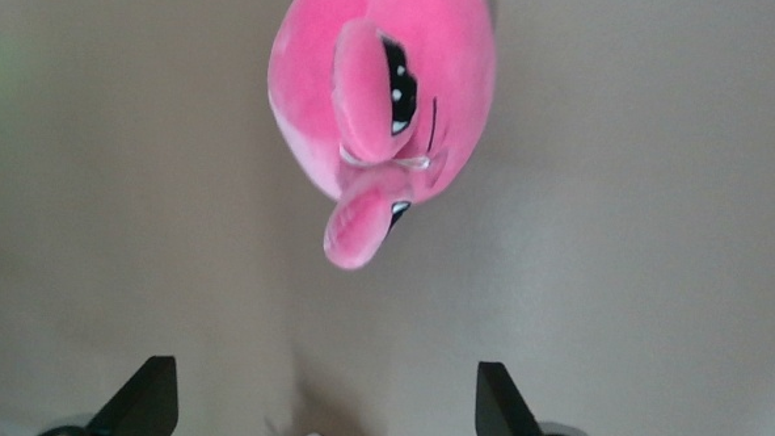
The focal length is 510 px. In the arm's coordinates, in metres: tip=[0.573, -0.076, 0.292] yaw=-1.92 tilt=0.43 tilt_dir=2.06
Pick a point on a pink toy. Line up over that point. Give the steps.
Pink toy: at (383, 63)
Where the gripper would land: (422, 195)
Gap right in the image ~ -0.012 m
Gap up in the image ~ 0.087 m
Image right, in the arm's axes = (cos(yaw), sin(yaw)) = (cos(-1.92), sin(-1.92)) = (-0.342, -0.940)
Image up, in the arm's axes = (-sin(yaw), cos(yaw)) = (0.940, -0.342)
Move = gap right * image right + gap up * image up = -0.012 * (-0.342, -0.940) + 0.087 * (0.940, -0.342) = (0.086, -0.018) m
Goal = tip + move = (0.573, -0.076) + (0.086, -0.018) = (0.659, -0.094) m
Length of the move = sqrt(0.086**2 + (-0.018)**2) = 0.088 m
Already lined up (within 0.02 m)? 0.088 >= 0.02, so no
